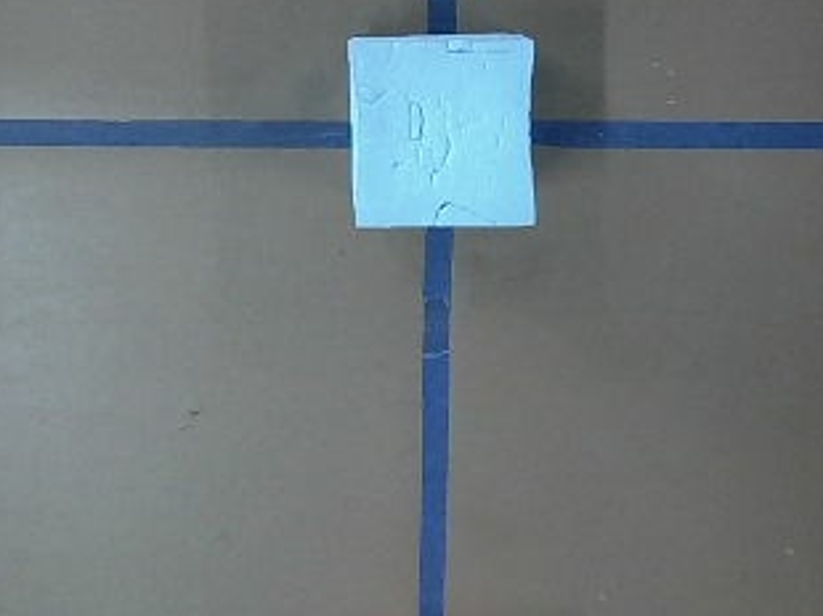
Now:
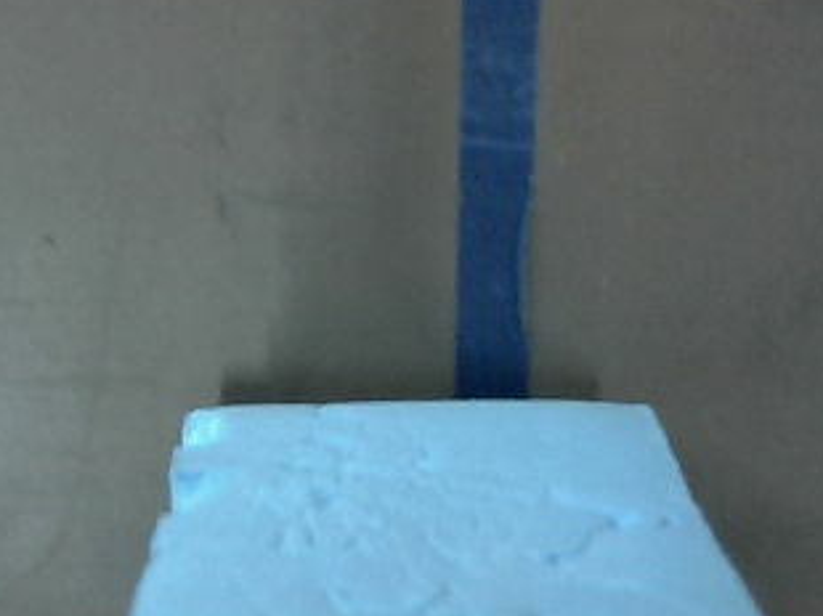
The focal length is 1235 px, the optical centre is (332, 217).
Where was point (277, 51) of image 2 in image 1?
out of view
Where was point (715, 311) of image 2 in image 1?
out of view
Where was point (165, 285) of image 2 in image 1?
out of view
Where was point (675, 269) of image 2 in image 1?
out of view
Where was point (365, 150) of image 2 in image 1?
out of view
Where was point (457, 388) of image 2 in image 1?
[430, 17]
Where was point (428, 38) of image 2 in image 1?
out of view
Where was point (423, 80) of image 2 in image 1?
out of view
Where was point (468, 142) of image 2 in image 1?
out of view
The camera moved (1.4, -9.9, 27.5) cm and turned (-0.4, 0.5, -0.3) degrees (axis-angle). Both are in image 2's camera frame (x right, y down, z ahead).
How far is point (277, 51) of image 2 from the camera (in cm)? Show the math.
Same point in image 1: out of view, so can't triangulate
Estimated depth ≈ 16.1 cm
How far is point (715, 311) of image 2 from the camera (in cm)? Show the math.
Same point in image 1: out of view, so can't triangulate
Estimated depth ≈ 16.6 cm
